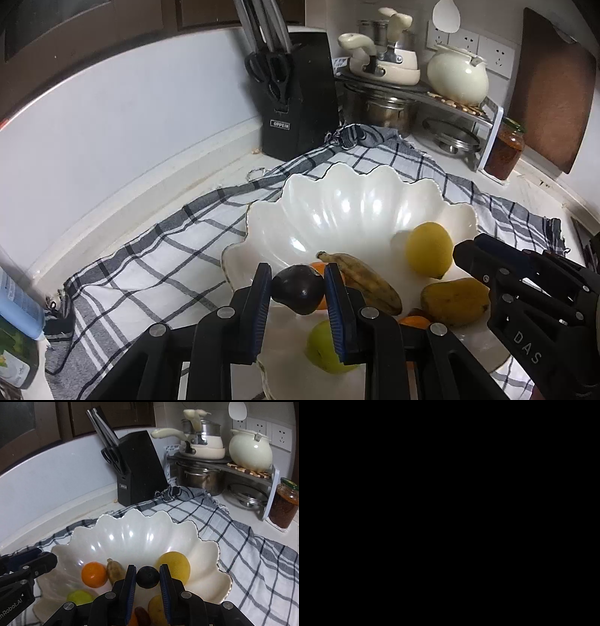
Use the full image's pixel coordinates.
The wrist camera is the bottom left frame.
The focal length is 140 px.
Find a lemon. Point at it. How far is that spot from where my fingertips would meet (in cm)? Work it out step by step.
Where the fingertips would meet: pixel (148, 570), depth ≈ 12.9 cm
Lemon: pixel (174, 566), depth ≈ 18.3 cm
Forward = object depth - fingertip depth = 18.3 - 12.9 = 5.4 cm
Right of the fingertips ≈ 3.6 cm
Down from the fingertips ≈ 1.0 cm
Straight-line distance = √(forward² + right² + down²) = √(5.4² + 3.6² + 1.0²) = 6.6 cm
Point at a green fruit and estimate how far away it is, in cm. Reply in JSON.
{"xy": [79, 597], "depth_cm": 16.1}
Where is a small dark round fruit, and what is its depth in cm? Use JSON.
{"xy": [148, 577], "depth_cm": 11.7}
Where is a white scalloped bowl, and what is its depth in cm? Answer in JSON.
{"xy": [136, 530], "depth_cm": 28.1}
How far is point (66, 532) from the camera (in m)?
0.36
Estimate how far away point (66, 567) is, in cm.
22.3
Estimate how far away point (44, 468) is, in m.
0.29
